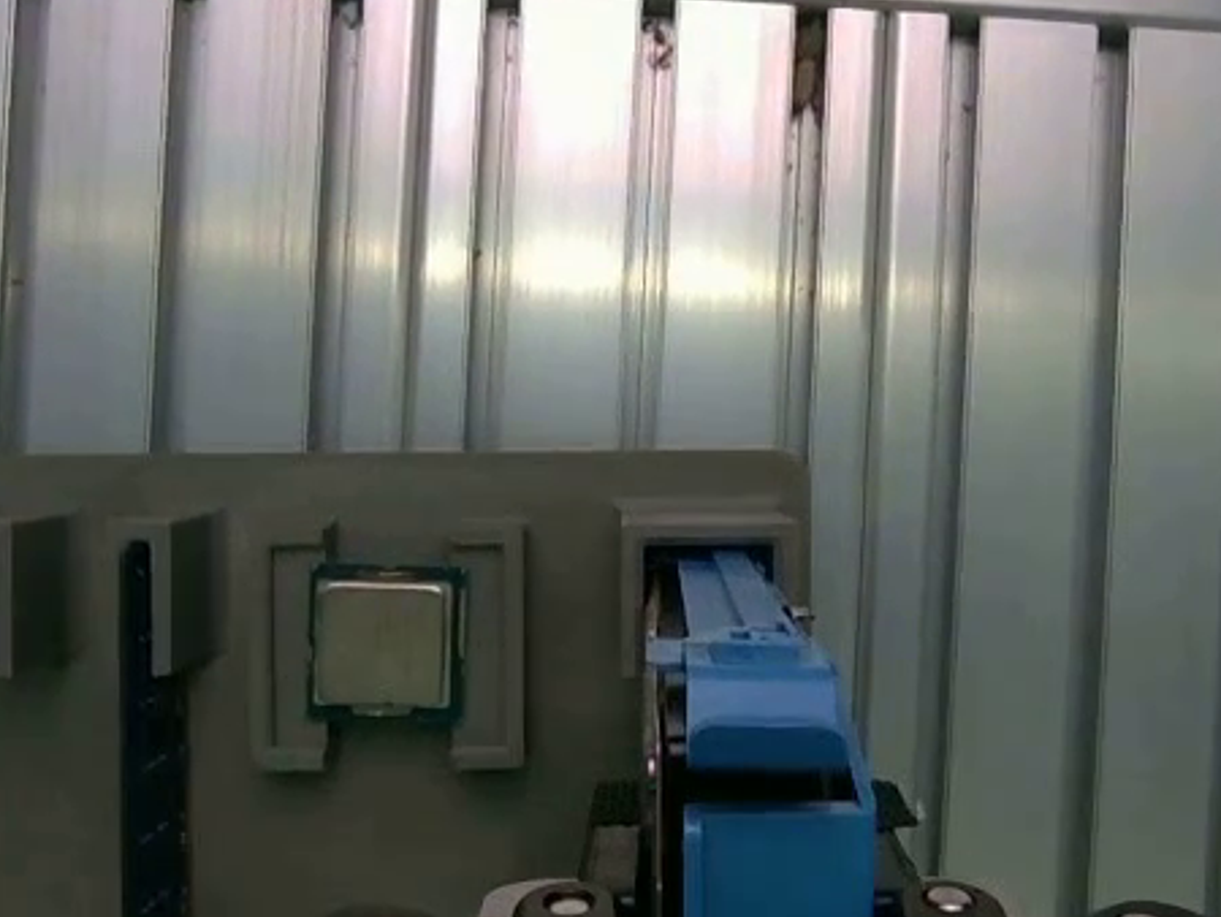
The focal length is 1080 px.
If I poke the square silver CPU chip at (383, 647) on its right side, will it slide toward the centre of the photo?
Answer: no
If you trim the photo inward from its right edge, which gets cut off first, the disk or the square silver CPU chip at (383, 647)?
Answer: the disk
